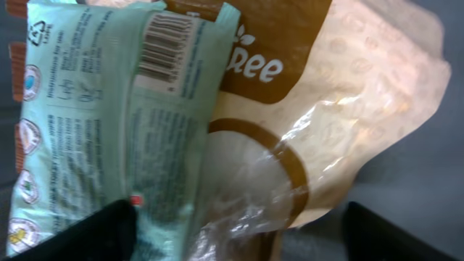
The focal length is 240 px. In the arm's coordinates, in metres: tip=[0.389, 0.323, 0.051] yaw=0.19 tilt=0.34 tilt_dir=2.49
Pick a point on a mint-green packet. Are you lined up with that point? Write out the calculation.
Mint-green packet: at (126, 64)
Going straight down, the gripper lands at: (230, 214)
Gap right in the picture: about -0.032 m
Gap up in the picture: about 0.057 m
Picture right, in the arm's axes = (cos(yaw), sin(yaw)) = (cos(0.19), sin(0.19)) = (0.982, 0.189)
Picture up, in the arm's axes = (-sin(yaw), cos(yaw)) = (-0.189, 0.982)
Move = gap right * picture right + gap up * picture up = -0.032 * (0.982, 0.189) + 0.057 * (-0.189, 0.982) = (-0.042, 0.050) m
Target = tip + move = (0.389, 0.323) + (-0.042, 0.050) = (0.347, 0.373) m
Distance to move = sqrt((-0.042)^2 + 0.050^2) = 0.065 m
Lined up (within 0.02 m)? 0.065 >= 0.02, so no
